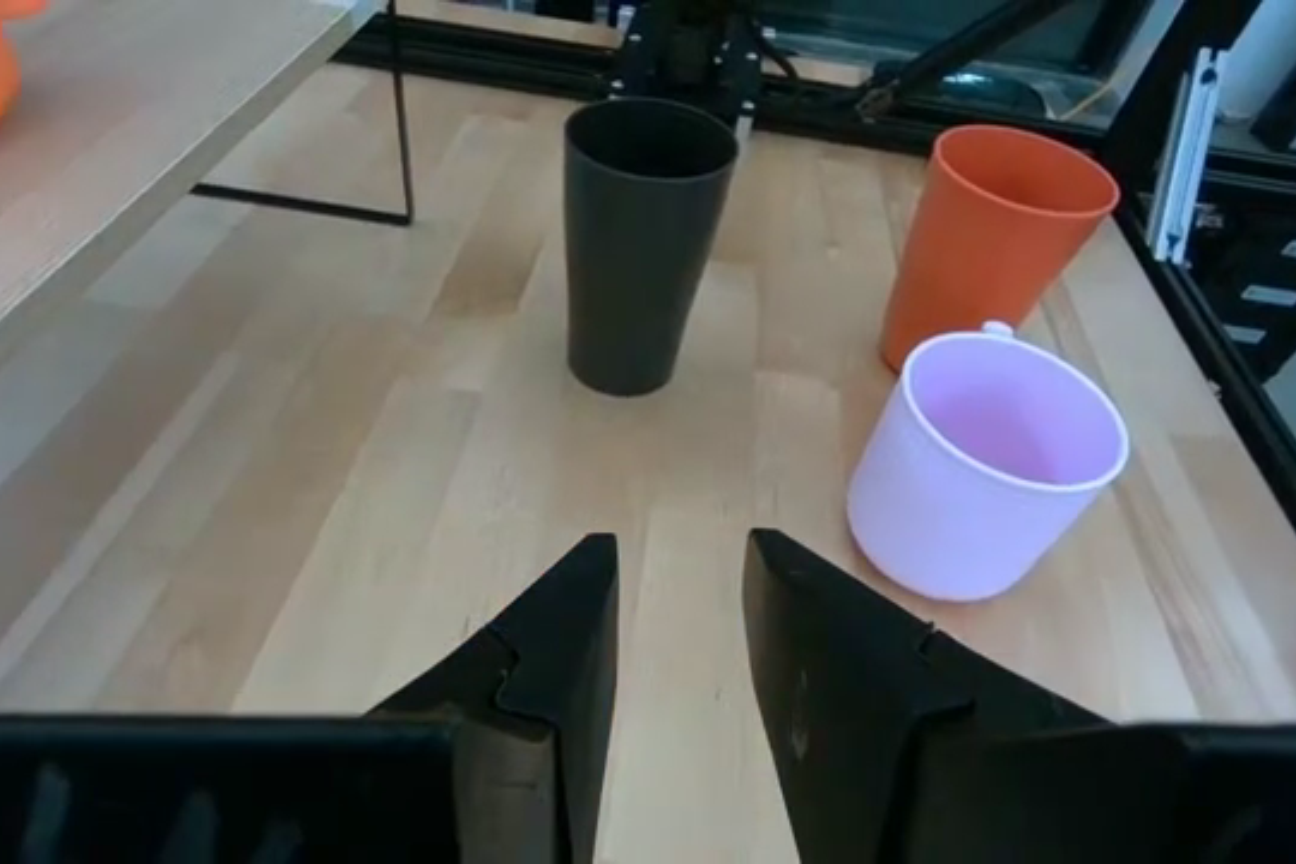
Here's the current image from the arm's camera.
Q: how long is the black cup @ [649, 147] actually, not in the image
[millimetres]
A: From one end to the other, the black cup @ [649, 147] is roughly 142 mm.
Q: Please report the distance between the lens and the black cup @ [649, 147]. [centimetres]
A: Measured from the camera, the black cup @ [649, 147] is 37.3 cm away.
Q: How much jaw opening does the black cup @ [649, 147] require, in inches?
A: The physical width of the black cup @ [649, 147] comes out to 2.6 in.
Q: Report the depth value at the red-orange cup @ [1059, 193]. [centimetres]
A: Measured from the camera, the red-orange cup @ [1059, 193] is 38.6 cm away.
